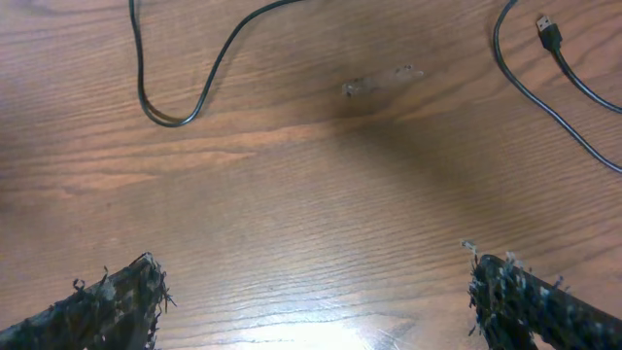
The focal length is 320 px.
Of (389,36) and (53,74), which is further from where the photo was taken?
(53,74)

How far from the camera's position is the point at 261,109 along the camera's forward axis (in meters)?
0.324

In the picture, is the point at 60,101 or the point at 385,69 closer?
the point at 385,69

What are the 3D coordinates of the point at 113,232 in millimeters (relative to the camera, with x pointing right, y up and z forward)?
(-198, -60, 318)

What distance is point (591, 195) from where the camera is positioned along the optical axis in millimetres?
279

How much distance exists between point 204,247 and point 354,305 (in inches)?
5.98

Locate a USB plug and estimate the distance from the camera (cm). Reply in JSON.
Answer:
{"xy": [549, 35], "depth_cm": 29.9}

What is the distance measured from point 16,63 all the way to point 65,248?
0.750 feet

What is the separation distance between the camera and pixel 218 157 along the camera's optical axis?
32.1 centimetres

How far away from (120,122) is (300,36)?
0.707 ft

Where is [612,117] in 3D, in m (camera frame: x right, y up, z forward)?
(0.280, 0.052, 0.288)

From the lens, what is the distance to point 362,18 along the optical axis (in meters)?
0.330

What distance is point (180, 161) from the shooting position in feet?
1.062

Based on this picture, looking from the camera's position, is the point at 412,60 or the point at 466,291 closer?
the point at 466,291

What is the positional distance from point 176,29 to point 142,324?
0.348 metres

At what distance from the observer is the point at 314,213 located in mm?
302

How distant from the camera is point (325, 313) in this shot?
0.937 feet

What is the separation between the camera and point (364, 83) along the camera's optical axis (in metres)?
0.318
